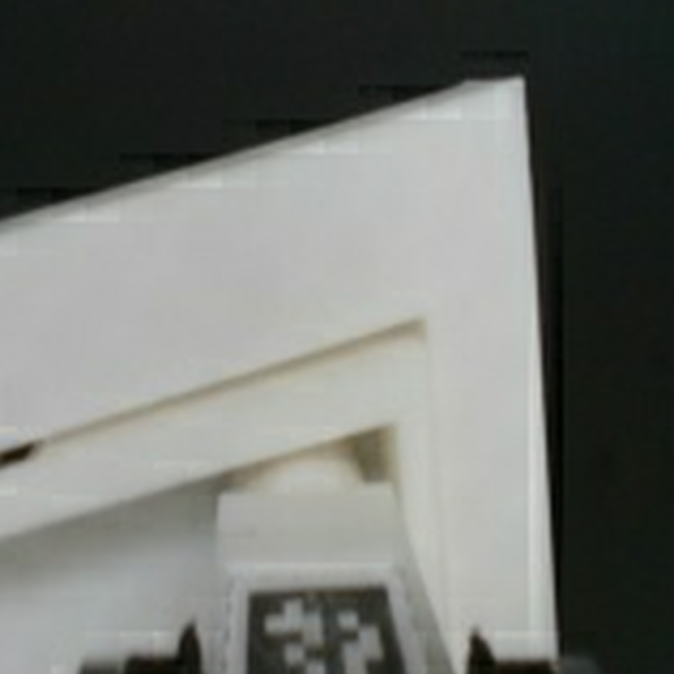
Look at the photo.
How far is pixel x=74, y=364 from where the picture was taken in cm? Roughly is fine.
It's 11cm away.
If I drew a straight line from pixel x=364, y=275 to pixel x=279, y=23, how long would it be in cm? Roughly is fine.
Estimated: 4cm.
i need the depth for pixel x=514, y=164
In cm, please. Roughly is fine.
Depth: 12cm.
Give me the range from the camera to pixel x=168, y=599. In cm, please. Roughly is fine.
15cm.
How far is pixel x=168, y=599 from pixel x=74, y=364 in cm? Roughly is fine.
5cm
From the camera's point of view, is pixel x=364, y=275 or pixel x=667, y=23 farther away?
Pixel x=667, y=23 is farther.
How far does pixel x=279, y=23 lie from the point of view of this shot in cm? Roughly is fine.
14cm.
